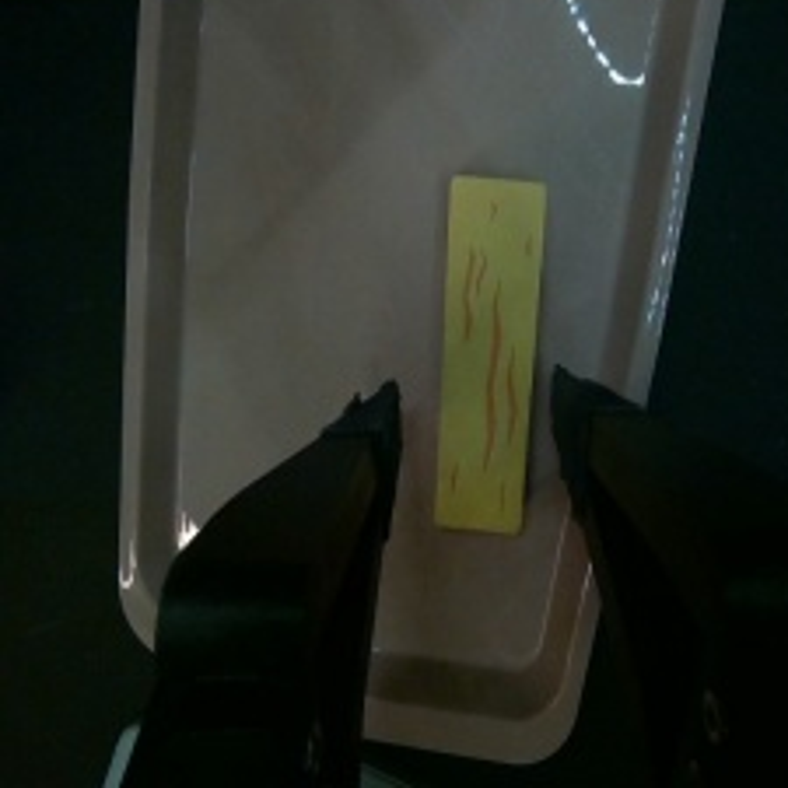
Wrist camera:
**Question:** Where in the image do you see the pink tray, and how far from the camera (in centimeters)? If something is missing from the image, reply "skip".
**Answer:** [246, 278], 16.1 cm

